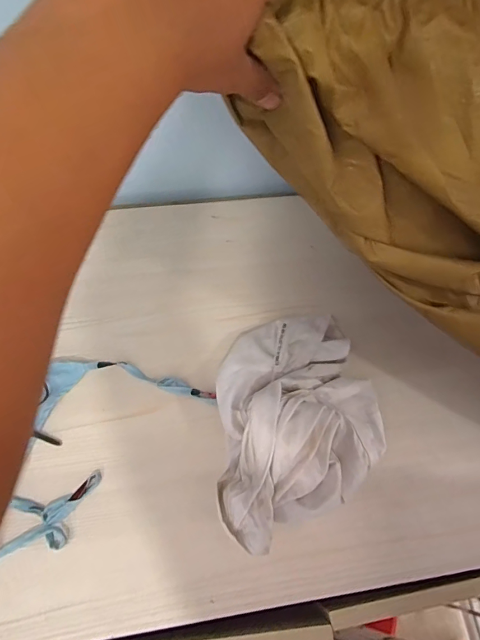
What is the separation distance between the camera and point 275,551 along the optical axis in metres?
0.437

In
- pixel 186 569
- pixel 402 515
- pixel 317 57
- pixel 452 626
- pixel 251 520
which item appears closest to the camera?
pixel 317 57

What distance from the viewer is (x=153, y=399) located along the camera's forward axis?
0.499 m

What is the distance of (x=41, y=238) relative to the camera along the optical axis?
0.439ft

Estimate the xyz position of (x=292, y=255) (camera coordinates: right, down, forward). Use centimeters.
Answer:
(7.9, -9.7, 58.5)

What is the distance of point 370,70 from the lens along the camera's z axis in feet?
0.757

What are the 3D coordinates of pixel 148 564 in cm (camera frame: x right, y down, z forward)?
(-10.2, 27.3, 43.6)

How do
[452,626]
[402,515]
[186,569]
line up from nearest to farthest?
[186,569] → [402,515] → [452,626]

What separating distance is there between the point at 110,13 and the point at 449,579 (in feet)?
1.948

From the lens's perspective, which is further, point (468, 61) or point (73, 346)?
point (73, 346)

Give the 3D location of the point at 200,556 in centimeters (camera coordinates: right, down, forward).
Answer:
(-4.5, 26.8, 44.1)

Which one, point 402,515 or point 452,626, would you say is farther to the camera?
point 452,626

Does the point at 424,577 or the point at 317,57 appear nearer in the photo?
the point at 317,57

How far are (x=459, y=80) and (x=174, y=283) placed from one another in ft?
1.438

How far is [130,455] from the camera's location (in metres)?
0.479

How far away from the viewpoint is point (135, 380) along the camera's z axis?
504mm

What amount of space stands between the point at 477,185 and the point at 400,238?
6.4 centimetres

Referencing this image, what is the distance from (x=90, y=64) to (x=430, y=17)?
212 mm

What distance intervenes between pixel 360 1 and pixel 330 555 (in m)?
0.509

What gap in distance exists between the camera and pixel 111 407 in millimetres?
492

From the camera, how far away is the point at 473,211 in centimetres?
27.6

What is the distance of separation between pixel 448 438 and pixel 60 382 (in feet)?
1.650

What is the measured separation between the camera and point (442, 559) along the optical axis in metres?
0.463
